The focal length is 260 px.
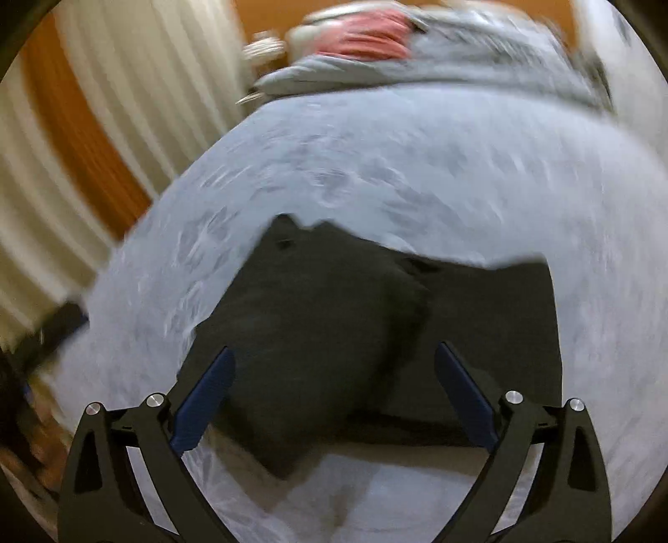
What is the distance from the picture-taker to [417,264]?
23.5cm

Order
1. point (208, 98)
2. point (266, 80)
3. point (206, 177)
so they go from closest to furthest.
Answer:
1. point (206, 177)
2. point (266, 80)
3. point (208, 98)

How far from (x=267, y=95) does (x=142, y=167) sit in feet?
2.428

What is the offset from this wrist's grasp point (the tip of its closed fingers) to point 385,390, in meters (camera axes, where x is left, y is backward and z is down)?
(-0.036, -0.032, 0.046)

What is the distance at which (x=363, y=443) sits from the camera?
0.158 meters

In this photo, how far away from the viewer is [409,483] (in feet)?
0.425

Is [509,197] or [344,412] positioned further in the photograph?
[509,197]

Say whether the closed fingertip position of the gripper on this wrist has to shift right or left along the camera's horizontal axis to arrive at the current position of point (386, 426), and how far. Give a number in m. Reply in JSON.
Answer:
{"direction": "right", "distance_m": 0.035}

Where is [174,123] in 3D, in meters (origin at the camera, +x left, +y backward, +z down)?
(0.906, -1.065, -0.849)

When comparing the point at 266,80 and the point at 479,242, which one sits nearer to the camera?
the point at 479,242

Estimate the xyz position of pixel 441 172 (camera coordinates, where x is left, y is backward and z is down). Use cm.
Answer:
(-16.5, -34.2, -15.1)

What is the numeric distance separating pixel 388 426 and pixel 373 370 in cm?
4.2

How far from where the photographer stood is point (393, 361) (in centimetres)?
17.2

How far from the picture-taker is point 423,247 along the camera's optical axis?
0.261 meters

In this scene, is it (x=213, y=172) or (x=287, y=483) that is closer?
(x=287, y=483)

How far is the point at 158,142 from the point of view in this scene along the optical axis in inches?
39.74

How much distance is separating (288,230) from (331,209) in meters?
0.077

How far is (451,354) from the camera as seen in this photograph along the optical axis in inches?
3.68

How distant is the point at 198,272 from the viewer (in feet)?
1.043

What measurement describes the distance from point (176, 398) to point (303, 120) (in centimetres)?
74.7

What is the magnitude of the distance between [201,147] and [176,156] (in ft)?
0.752

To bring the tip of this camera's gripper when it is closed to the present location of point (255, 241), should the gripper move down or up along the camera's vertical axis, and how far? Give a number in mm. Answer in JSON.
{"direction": "up", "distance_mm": 77}

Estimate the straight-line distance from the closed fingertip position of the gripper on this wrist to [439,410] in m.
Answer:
0.090

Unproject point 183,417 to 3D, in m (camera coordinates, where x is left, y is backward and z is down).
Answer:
(0.048, -0.062, 0.047)

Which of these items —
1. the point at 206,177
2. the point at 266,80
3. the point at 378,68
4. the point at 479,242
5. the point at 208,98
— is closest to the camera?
the point at 479,242

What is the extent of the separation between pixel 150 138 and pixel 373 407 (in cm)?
150.0

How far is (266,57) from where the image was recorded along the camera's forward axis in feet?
4.367
